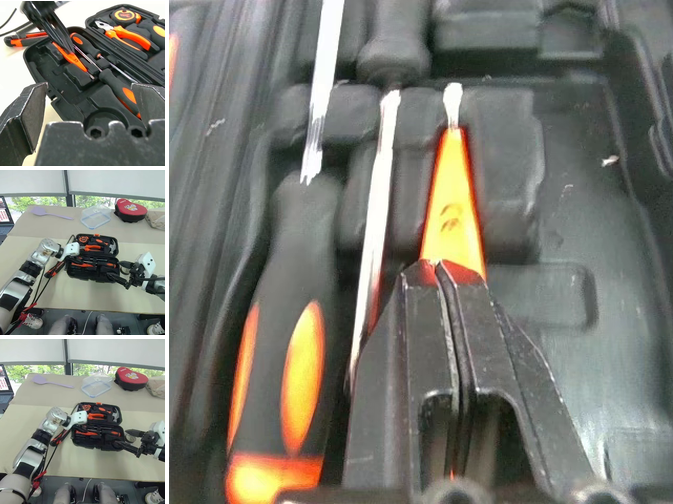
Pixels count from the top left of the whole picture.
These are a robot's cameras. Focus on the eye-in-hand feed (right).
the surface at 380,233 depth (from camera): 112 mm.
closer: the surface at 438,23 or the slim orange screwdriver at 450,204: The slim orange screwdriver at 450,204.
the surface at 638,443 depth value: 103 mm.
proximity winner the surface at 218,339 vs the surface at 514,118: The surface at 218,339.
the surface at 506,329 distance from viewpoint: 69 mm.
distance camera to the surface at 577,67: 143 mm.
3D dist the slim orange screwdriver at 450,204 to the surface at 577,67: 74 mm.
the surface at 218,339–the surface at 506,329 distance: 71 mm.
